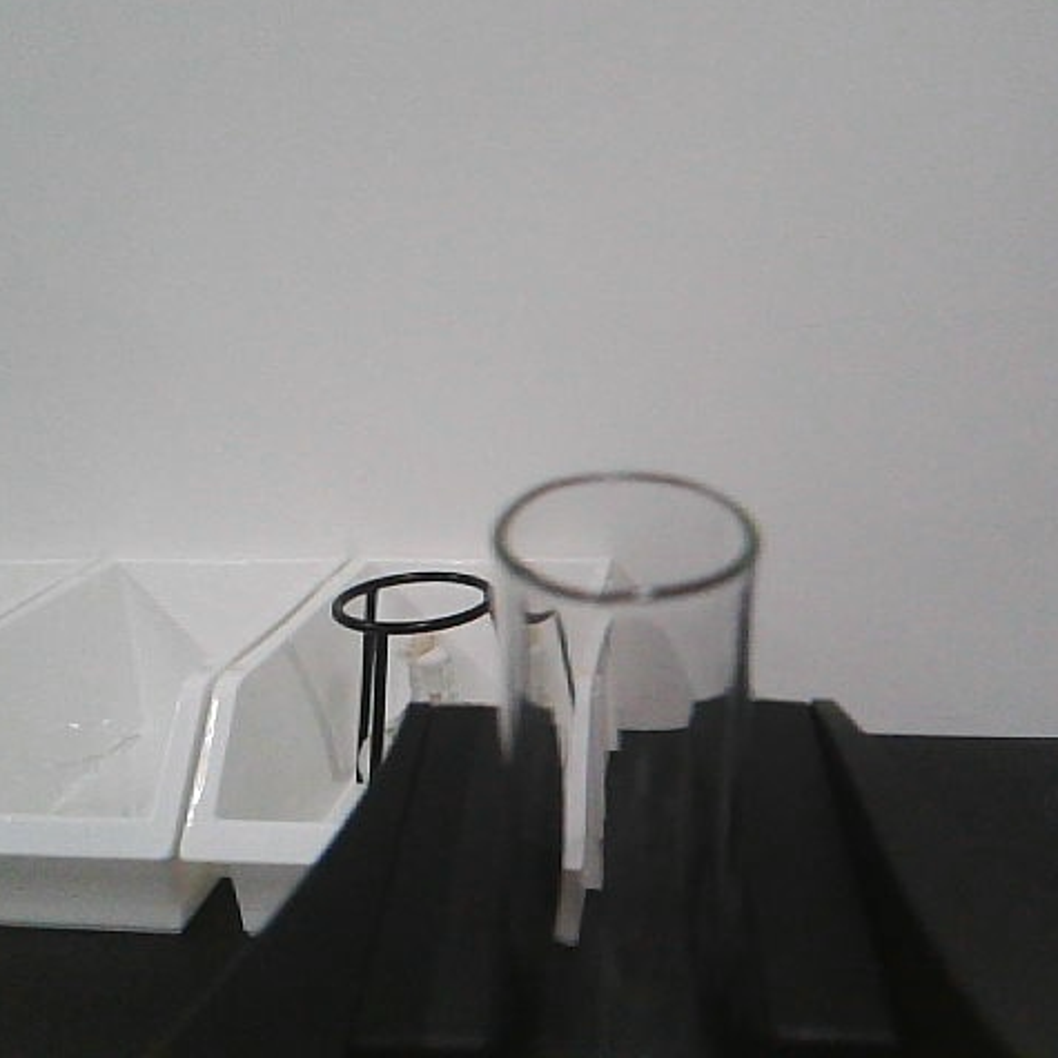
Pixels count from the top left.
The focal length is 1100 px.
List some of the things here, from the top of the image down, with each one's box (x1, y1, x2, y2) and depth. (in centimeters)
white plastic bin: [180, 559, 499, 933]; 53.4 cm
black ring stand: [332, 570, 490, 782]; 51.6 cm

